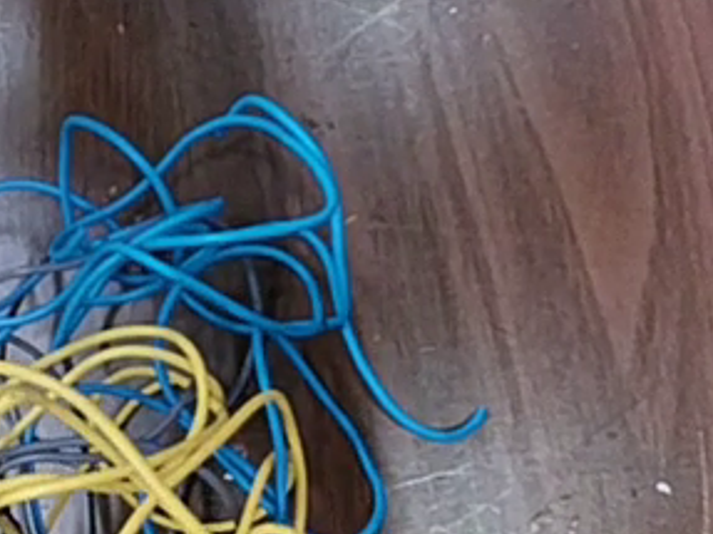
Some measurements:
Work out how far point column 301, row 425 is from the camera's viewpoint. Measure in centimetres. 17.3 cm
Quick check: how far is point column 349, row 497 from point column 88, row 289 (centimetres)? 6.9 cm
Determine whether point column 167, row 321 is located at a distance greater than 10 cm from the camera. Yes
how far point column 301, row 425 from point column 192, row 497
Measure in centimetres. 2.7 cm
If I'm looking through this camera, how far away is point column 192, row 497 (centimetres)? 16.9 cm
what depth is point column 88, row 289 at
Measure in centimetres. 16.9 cm
